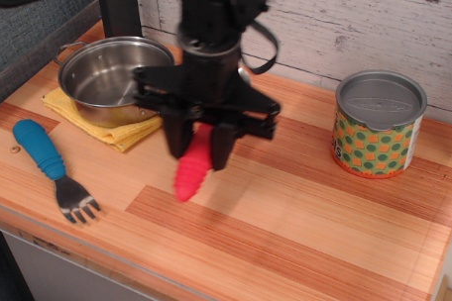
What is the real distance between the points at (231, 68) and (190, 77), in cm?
2.9
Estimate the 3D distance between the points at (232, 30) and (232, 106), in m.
0.056
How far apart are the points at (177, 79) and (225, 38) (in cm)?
6.1
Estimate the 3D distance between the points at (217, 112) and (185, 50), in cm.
6.6
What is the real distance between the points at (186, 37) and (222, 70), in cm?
3.0
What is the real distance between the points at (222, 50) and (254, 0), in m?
0.035
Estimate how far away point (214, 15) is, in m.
0.339
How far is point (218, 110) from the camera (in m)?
0.415
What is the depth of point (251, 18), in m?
0.355
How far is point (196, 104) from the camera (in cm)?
39.6
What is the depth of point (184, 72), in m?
0.381
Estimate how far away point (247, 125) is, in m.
0.410
